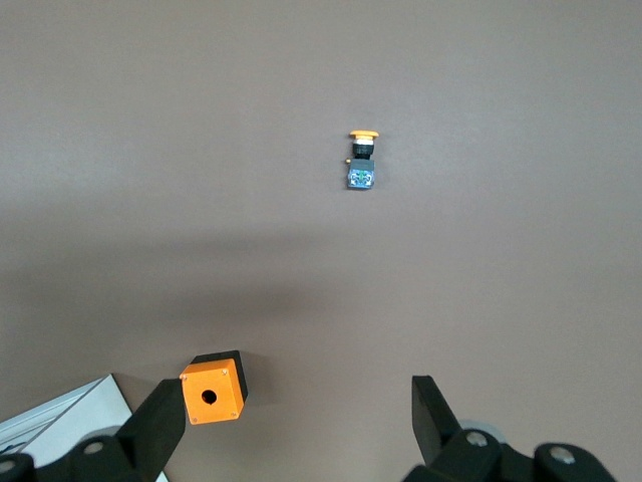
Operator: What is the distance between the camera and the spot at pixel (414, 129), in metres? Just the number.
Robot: 0.537
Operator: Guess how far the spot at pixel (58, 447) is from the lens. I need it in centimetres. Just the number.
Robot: 46.4
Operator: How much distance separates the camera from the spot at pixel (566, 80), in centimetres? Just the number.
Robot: 51.8
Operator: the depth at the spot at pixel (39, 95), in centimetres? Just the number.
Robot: 55.0
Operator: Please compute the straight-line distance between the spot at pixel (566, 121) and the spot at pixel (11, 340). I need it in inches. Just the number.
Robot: 34.9
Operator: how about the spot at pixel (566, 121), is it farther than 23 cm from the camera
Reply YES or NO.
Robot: YES
